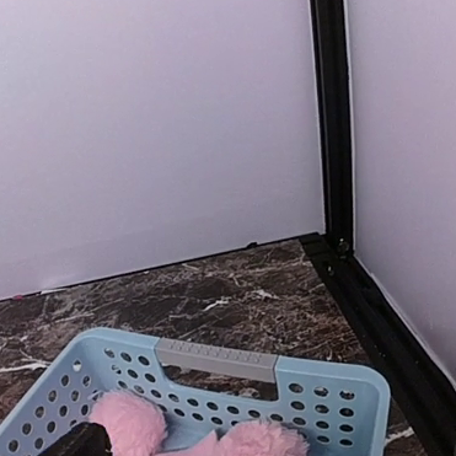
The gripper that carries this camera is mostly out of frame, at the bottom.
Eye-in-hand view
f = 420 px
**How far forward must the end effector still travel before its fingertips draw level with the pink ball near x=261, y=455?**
83 millimetres

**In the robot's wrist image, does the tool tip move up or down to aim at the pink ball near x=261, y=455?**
down

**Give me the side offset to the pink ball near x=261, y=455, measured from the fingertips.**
left 12 millimetres

